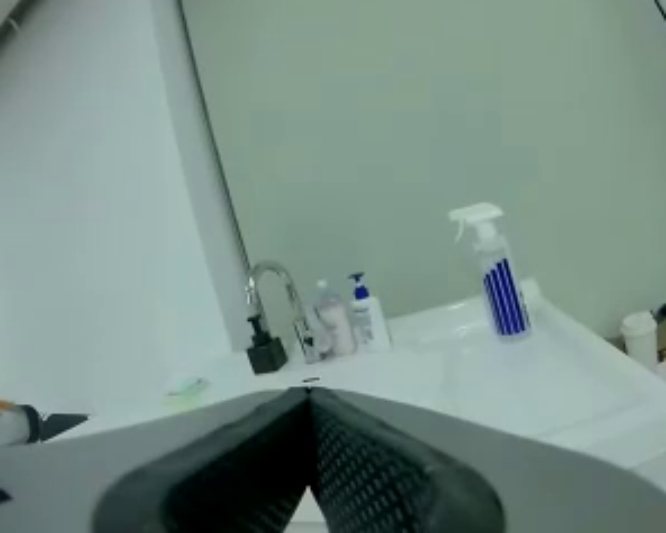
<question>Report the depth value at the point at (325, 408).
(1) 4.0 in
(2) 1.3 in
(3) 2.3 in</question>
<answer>1</answer>
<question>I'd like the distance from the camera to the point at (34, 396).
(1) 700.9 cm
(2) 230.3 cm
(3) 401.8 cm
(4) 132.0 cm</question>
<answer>4</answer>
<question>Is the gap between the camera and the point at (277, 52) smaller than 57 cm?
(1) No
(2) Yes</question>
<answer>1</answer>
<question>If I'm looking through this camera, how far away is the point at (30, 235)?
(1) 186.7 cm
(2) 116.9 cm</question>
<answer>2</answer>
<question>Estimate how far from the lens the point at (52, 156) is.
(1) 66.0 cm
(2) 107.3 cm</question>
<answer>2</answer>
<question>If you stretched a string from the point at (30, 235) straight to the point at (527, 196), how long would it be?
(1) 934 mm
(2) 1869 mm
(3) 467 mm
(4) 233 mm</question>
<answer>2</answer>
